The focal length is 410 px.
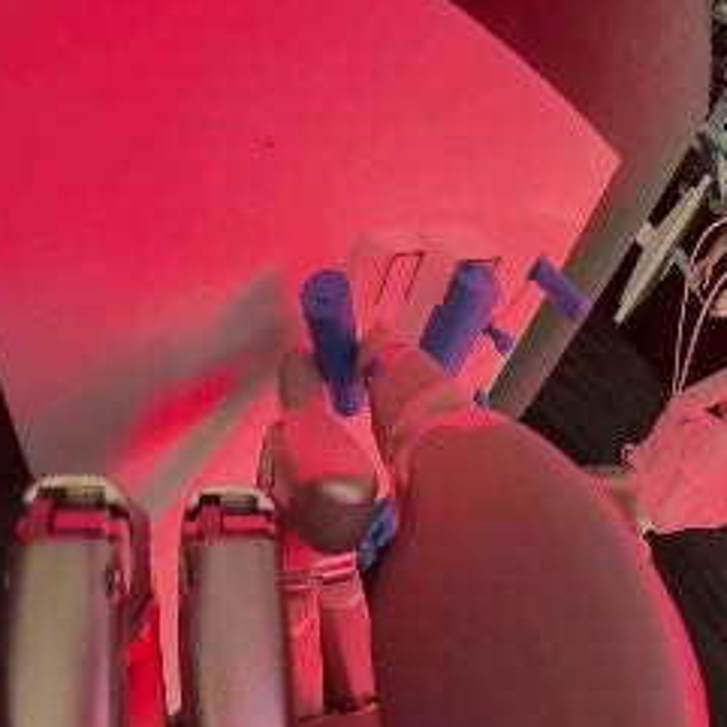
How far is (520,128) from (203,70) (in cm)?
14.1

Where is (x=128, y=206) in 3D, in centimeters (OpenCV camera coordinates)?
(-5.0, -2.9, 7.8)

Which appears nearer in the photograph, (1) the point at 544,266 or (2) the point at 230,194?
(2) the point at 230,194

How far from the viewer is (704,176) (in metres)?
1.158

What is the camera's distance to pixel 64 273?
0.074 metres

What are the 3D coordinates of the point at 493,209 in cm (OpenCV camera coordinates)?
(6.2, -6.2, 19.1)

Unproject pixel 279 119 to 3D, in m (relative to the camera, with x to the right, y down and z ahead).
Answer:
(-0.020, -0.048, 0.093)

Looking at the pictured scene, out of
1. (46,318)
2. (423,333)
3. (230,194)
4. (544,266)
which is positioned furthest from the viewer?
(544,266)

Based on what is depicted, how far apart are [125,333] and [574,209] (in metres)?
0.291

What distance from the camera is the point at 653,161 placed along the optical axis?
38.6 cm

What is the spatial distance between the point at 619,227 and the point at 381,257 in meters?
0.462

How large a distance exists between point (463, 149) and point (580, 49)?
90mm

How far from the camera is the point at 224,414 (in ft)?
0.450

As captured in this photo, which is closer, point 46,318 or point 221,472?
point 46,318

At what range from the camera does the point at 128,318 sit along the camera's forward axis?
0.300ft

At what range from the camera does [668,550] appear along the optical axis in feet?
4.249

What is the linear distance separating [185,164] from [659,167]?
56.6 centimetres

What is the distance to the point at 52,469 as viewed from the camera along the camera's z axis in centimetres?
9.1

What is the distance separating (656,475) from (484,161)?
293 millimetres

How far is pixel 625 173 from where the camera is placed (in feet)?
1.095

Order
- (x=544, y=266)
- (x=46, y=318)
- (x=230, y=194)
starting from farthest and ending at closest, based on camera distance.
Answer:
(x=544, y=266), (x=230, y=194), (x=46, y=318)

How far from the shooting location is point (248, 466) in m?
0.165
